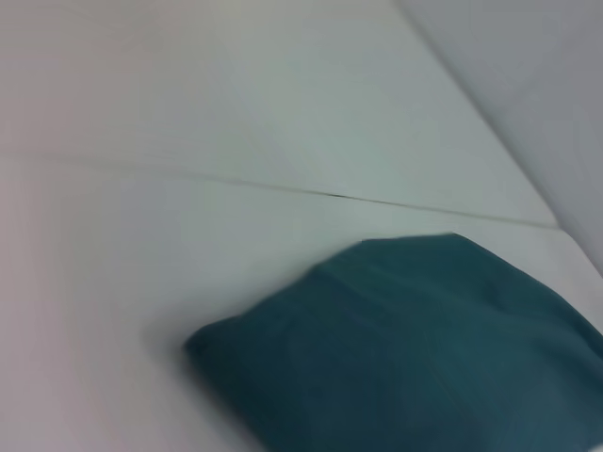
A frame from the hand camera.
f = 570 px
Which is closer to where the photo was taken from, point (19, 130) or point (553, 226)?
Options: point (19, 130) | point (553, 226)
point (19, 130)

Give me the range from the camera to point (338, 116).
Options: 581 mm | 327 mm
581 mm

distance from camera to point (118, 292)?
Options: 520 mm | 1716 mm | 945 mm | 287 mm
287 mm

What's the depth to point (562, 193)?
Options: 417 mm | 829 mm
829 mm

